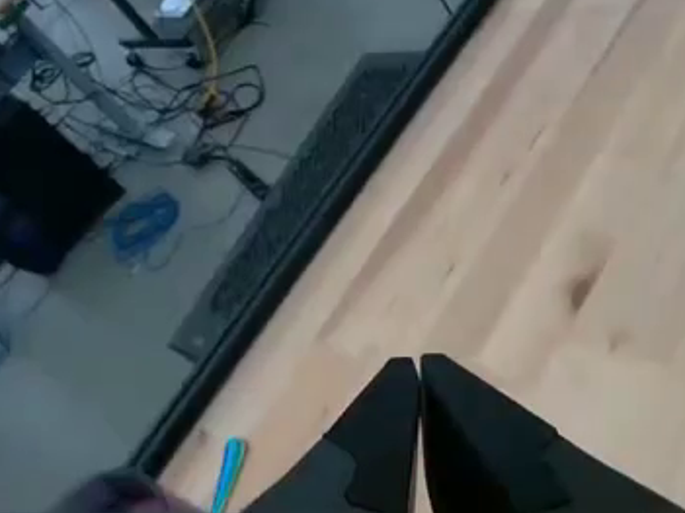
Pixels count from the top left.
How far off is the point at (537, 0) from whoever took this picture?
23.5 inches
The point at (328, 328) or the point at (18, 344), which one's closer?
The point at (328, 328)
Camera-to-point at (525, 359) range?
15.5 inches
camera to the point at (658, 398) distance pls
13.4 inches
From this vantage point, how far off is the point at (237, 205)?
84.1 inches
